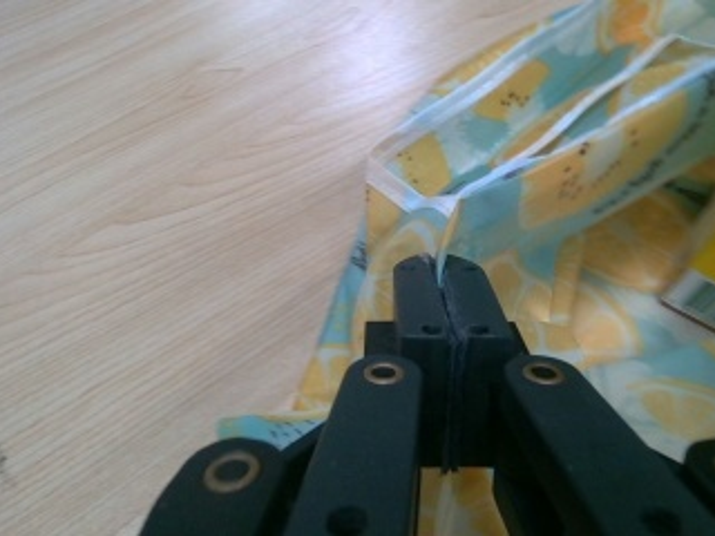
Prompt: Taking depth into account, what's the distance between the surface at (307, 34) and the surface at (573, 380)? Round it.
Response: Roughly 23 centimeters.

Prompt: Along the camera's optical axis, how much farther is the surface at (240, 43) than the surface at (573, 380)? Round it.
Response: Roughly 18 centimeters.

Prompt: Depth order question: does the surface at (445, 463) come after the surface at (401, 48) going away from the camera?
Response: No

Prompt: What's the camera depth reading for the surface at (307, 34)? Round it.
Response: Roughly 25 centimeters.

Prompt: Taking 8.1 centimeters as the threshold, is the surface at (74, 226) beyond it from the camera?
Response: Yes

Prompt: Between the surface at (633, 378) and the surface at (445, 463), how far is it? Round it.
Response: It's about 8 centimeters.

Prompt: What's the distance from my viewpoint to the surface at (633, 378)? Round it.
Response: It's roughly 13 centimeters from the lens.

